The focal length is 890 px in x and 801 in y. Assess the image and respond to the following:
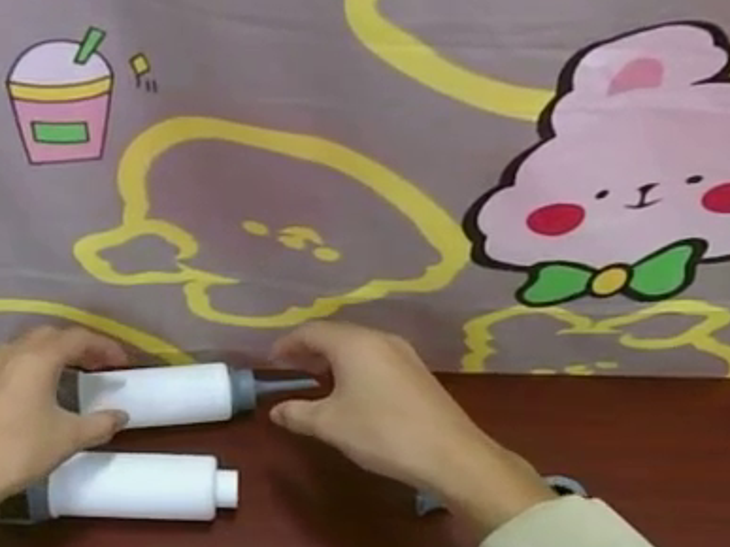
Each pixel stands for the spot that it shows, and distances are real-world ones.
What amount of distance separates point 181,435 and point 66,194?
19.0 centimetres

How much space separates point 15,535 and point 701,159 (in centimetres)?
44.3

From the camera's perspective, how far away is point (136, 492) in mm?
495

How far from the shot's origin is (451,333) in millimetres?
603

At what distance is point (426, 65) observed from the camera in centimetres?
44.0

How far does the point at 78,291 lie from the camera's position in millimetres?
561

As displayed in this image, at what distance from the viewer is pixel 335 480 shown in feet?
1.857

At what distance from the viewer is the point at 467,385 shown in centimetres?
65.3

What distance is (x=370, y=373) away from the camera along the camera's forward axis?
1.478 ft

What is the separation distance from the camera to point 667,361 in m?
0.633

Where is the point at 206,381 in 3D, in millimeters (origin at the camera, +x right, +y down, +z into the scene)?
(-102, 77, 567)

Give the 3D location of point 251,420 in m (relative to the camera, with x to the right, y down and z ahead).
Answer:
(-0.075, 0.109, 0.586)

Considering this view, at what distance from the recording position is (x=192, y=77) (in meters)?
0.457

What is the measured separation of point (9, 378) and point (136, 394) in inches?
5.00

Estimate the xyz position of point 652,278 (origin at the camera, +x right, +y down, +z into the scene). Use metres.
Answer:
(0.162, 0.006, 0.559)
